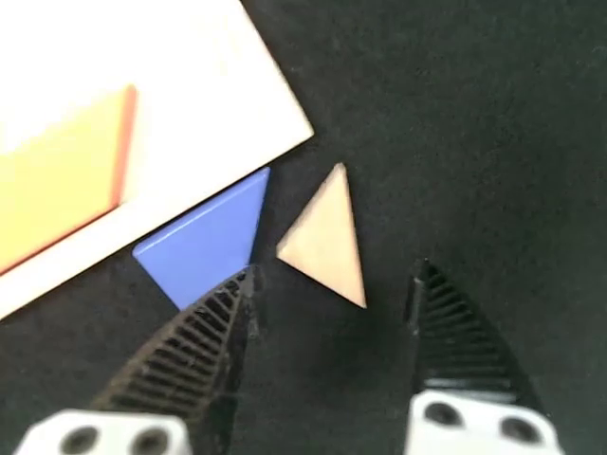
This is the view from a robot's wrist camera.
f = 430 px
> I'd like the distance from the camera to the point at x=50, y=167. Use cm. Just the number.
11.6
> Check: the point at x=218, y=60 nearer than 9 cm to camera?
no
> In the actual world, the point at x=218, y=60 is how far from the point at x=558, y=158 in cm? Just the number.
11.4
> How far off is the point at x=328, y=154 from whoever took this picture in cm? Just the number.
13.4
> Which one is more in the foreground, the point at x=458, y=377 or the point at x=336, y=17?
point at x=458, y=377
> i need the depth for the point at x=558, y=158
Use cm. Just the number.
14.4
> Estimate the camera's range to the point at x=119, y=363. Use cm. Just the number.
15.2
> Could you work out the distance between the point at x=119, y=363 and the point at x=458, y=377 in cm? Just the number.
11.7
